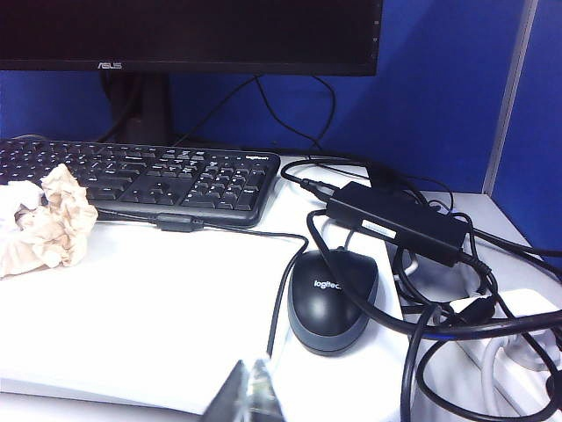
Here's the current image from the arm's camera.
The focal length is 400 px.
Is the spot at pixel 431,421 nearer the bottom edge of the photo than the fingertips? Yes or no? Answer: Yes
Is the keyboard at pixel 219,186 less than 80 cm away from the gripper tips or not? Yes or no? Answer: Yes
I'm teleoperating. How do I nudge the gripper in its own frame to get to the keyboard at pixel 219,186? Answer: 7.0 cm to the left, 12.5 cm down and 32.1 cm forward
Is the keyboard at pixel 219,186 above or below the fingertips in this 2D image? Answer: Above
